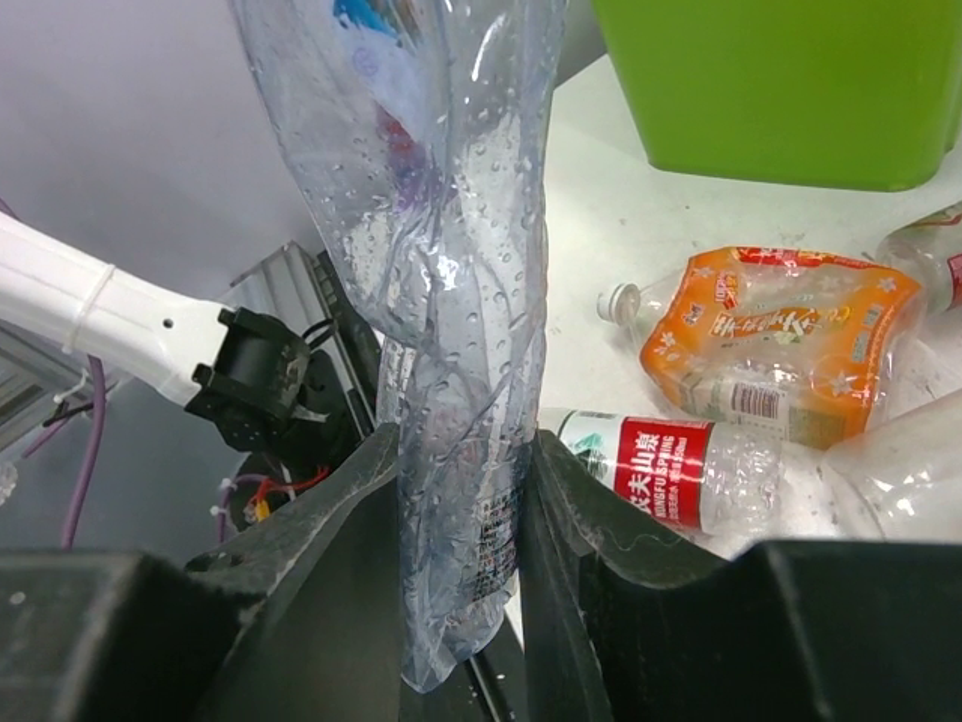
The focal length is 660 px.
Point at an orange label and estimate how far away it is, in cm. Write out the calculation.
Position in the image: (776, 331)
Edges: (669, 310), (883, 365)
Apparent size = sqrt((883 - 669)^2 + (365 - 310)^2) = 221 px
True size ≈ 13.3 cm
Depth = focal length * true size / apparent size = 660 * 13.3 / 221 = 39.7 cm
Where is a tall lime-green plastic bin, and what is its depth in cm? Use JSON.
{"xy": [789, 91], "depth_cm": 44.7}
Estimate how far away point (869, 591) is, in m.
0.032
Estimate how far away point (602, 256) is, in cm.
56.1
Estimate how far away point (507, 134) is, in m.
0.104
